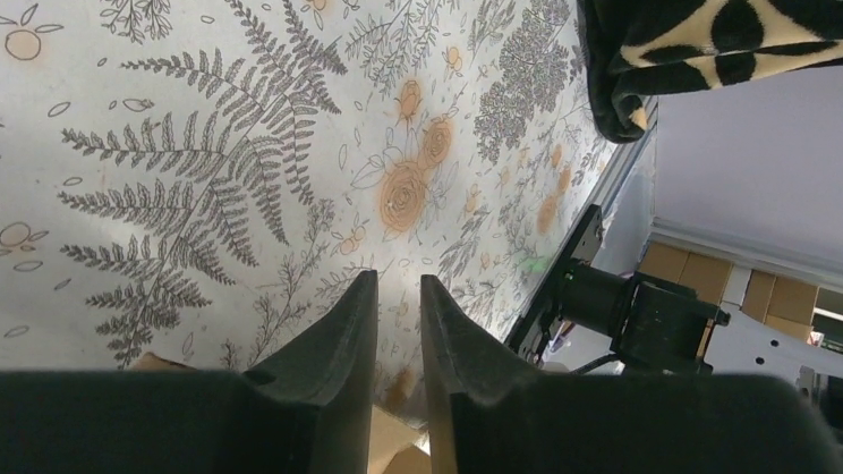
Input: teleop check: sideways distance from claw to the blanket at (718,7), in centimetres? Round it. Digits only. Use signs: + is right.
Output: +22
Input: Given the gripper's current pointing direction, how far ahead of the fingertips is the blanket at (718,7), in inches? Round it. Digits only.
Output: 10
